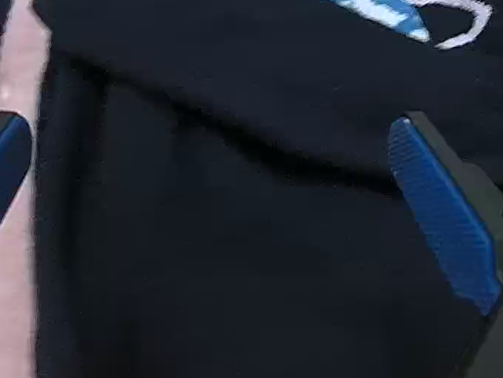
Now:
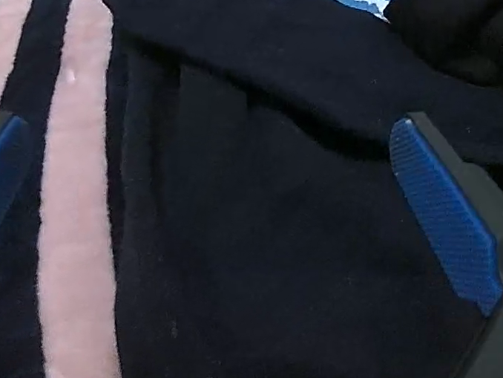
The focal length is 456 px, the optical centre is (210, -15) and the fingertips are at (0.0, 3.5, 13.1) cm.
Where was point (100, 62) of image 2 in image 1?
[35, 75]
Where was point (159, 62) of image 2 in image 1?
[89, 76]
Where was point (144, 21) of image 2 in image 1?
[77, 31]
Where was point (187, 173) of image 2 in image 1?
[106, 206]
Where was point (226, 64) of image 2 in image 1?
[165, 75]
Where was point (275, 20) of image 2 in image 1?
[228, 17]
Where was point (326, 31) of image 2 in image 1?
[283, 26]
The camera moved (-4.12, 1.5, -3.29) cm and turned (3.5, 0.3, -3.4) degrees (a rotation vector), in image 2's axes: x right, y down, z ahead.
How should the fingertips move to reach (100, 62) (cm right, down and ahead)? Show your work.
Same point in image 1: (35, 75)
Lens distortion: too large to triangulate
Depth by eye ≈ 29.5 cm
Right of the camera ≈ -7.4 cm
Down from the camera ≈ 5.1 cm
Offset = (right, down, depth) - fingertips = (-7.4, 5.1, 29.5) - (0.0, 3.5, 13.1) = (-7.4, 1.6, 16.4) cm
Between the fingers? no
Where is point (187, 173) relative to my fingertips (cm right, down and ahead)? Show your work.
Same point in image 1: (106, 206)
Lens distortion: too large to triangulate
Depth by eye ≈ 20.8 cm
Right of the camera ≈ -1.1 cm
Down from the camera ≈ 9.1 cm
Offset = (right, down, depth) - fingertips = (-1.1, 9.1, 20.8) - (0.0, 3.5, 13.1) = (-1.1, 5.6, 7.7) cm
Between the fingers? no
